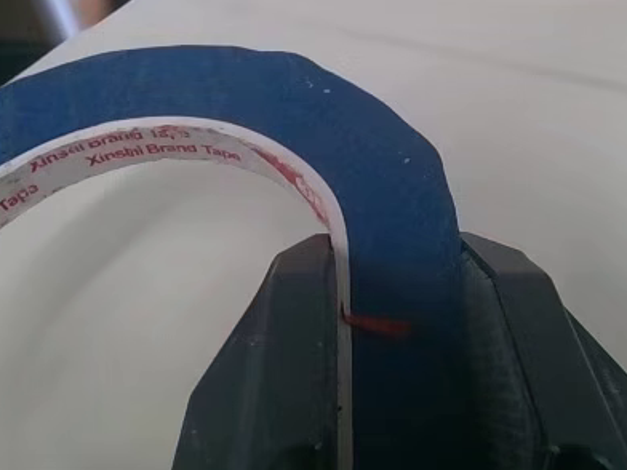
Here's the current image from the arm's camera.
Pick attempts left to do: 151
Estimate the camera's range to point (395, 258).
Approx. 9 cm.
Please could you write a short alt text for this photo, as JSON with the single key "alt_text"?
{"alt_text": "A roll of blue tape between two dark gripper fingers above a pale surface."}
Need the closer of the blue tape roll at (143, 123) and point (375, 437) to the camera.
Point (375, 437).
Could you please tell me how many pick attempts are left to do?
151 pick attempts
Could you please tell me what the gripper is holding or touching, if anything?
A roll of blue tape
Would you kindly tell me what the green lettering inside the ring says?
The lettering is red; it reads "Xinshi Brand Tape".
